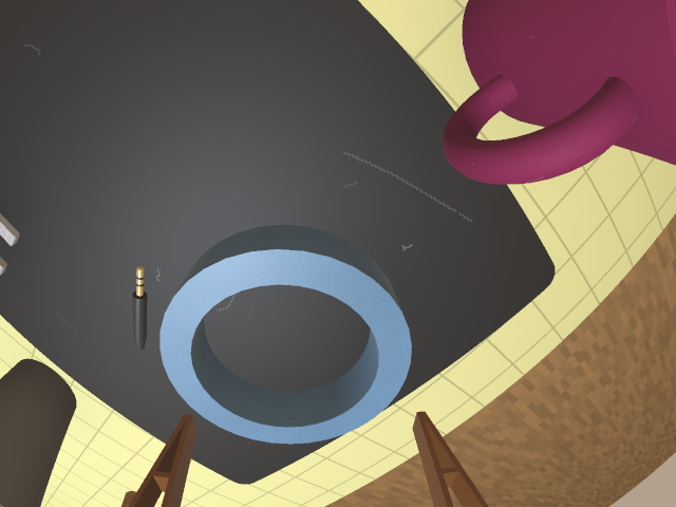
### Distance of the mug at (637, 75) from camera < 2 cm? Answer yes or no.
no

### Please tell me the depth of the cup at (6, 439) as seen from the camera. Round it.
11 cm

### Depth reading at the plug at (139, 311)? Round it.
15 cm

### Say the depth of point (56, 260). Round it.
14 cm

